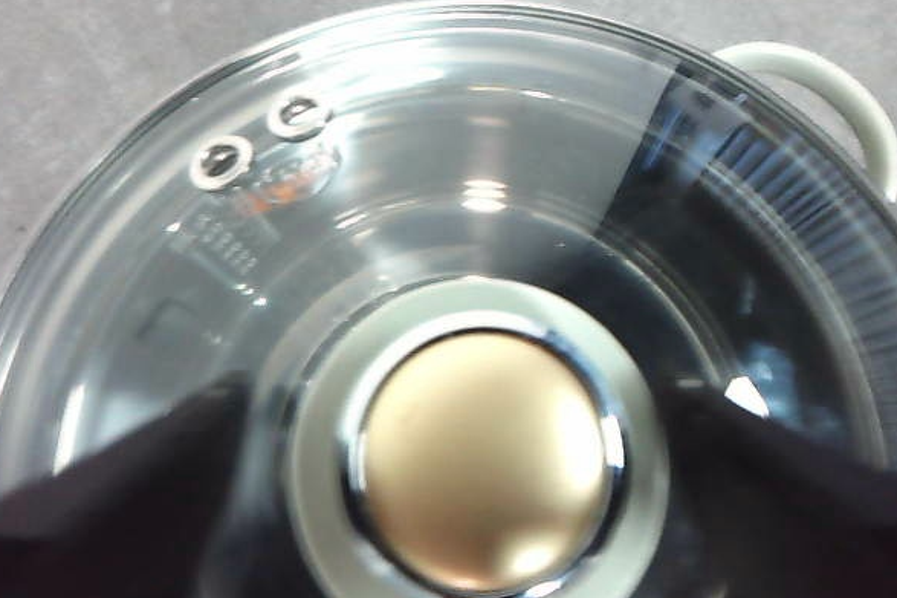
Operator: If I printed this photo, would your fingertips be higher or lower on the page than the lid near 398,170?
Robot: Lower
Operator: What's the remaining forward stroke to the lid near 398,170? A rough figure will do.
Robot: 0.08 meters
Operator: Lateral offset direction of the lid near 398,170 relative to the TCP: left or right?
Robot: Left
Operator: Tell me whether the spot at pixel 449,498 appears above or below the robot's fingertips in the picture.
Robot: Below
